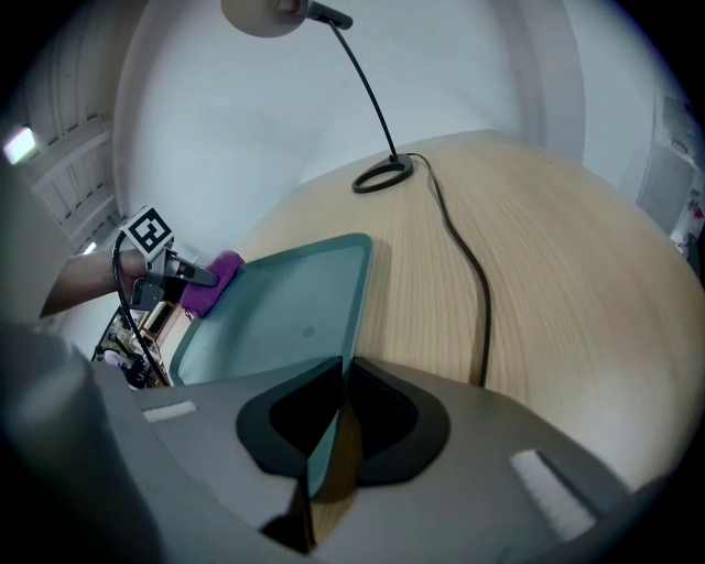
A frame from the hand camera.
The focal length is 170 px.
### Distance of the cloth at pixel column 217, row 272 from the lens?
27.5 centimeters

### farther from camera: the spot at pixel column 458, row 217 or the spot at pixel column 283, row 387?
The spot at pixel column 458, row 217

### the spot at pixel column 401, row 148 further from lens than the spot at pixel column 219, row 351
Yes

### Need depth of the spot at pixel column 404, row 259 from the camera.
15.0 centimeters

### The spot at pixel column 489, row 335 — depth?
7.8 centimeters

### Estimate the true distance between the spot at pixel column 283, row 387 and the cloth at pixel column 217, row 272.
32.3 centimeters

